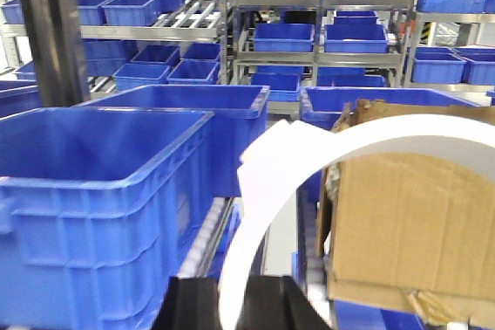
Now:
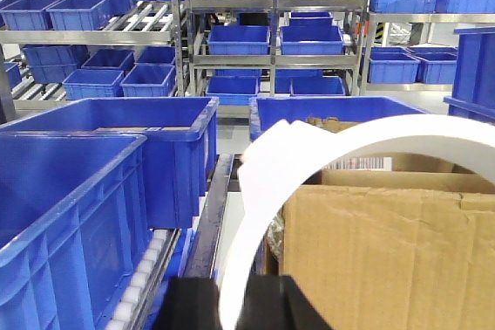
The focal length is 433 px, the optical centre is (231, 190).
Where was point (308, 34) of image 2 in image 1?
[352, 33]
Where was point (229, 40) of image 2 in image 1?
[273, 37]
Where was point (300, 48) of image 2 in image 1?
[343, 46]
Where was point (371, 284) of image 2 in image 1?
[410, 225]
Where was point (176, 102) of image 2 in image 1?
[230, 89]
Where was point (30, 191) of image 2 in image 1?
[111, 158]
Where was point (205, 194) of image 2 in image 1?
hidden
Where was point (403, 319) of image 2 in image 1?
[436, 256]
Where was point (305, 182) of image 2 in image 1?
hidden
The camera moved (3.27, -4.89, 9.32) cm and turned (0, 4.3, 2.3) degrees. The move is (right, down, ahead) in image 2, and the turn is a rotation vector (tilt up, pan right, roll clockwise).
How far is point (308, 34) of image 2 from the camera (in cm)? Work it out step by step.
In image 1: (352, 33)
Lens distortion: small
Corrected for the turn = (352, 33) rotated by (0, -4.3, -2.3) degrees = (311, 32)
Parallax in x = 311 - 308 = 3 px, too small to triangulate
Depth ≈ 294.5 cm
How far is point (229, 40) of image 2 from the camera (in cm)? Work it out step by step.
In image 1: (273, 37)
Lens distortion: small
Corrected for the turn = (273, 37) rotated by (0, -4.3, -2.3) degrees = (234, 37)
Parallax in x = 234 - 229 = 5 px, too small to triangulate
Depth ≈ 287.7 cm
